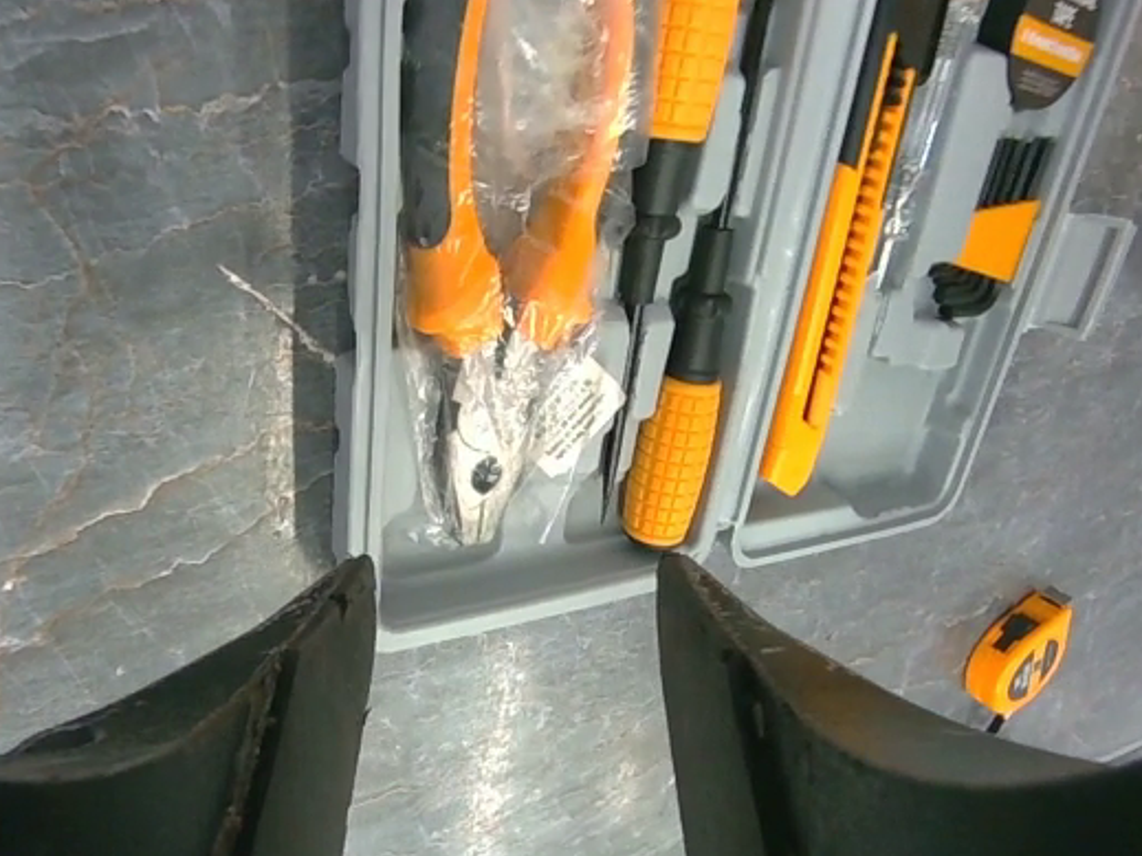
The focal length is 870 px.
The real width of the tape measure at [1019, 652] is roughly 7cm.
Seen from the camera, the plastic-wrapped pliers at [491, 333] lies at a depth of 20cm.
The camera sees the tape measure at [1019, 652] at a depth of 45cm.
